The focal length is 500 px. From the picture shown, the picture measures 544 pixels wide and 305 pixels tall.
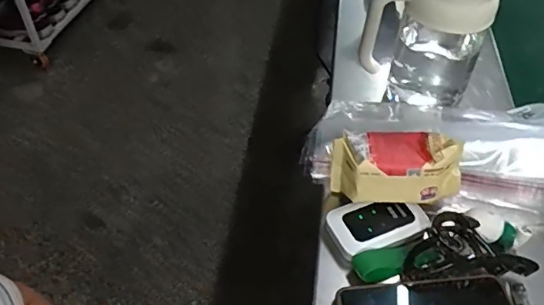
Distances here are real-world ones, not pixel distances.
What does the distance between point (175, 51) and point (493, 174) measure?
154.6 centimetres

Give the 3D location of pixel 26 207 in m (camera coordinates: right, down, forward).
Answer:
(-0.682, 0.152, 1.390)

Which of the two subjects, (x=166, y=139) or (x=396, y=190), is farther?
(x=166, y=139)

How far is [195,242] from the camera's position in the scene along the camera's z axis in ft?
4.37

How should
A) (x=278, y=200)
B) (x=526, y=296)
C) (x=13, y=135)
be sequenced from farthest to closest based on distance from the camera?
(x=13, y=135)
(x=278, y=200)
(x=526, y=296)

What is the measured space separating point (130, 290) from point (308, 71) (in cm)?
82.3

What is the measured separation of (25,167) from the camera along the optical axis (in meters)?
1.48

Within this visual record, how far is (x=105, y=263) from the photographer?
1293mm

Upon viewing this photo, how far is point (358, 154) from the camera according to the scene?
0.51 m

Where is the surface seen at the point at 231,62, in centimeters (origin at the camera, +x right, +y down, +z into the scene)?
(-15.6, -34.4, 191.0)

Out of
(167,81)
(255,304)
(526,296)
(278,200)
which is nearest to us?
(526,296)

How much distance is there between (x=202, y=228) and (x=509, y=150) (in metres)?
0.97

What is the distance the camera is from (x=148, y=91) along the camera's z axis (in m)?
1.72

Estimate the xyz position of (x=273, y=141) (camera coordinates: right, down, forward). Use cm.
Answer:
(0.5, -3.2, 147.8)

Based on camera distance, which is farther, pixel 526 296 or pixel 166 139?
pixel 166 139

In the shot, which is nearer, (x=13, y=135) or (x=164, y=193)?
(x=164, y=193)

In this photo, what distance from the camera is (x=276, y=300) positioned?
3.761 feet

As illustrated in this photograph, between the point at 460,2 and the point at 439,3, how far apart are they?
0.070 ft

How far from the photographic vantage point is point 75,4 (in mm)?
1821

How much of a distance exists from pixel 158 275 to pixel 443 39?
3.059ft

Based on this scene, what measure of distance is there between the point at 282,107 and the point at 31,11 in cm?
85.2

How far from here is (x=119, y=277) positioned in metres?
1.26

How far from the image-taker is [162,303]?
3.998 ft
